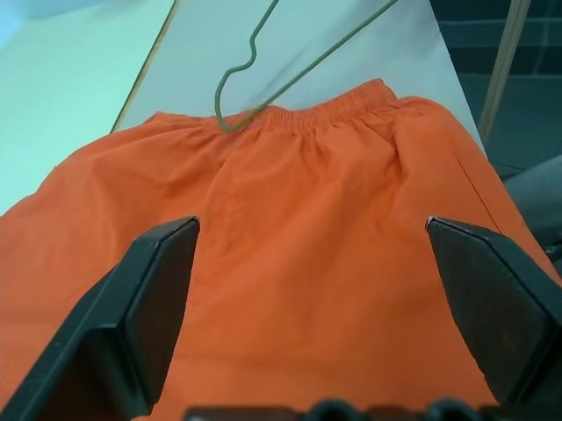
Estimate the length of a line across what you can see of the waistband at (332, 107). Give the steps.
Physical size ≈ 12.7 cm
Opposite edges: (258, 126), (392, 92)
Apparent size = sqrt((392 - 258)^2 + (126 - 92)^2) = 138 px
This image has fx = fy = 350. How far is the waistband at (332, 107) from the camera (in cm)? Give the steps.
Depth = focal length * physical size / apparent size = 350 * 12.7 / 138 = 32.2 cm
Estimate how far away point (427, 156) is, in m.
0.263
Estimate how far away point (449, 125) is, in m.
0.272
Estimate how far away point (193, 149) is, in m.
0.341
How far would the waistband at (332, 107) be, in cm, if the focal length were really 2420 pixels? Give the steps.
Depth = focal length * physical size / apparent size = 2420 * 12.7 / 138 = 222.7 cm
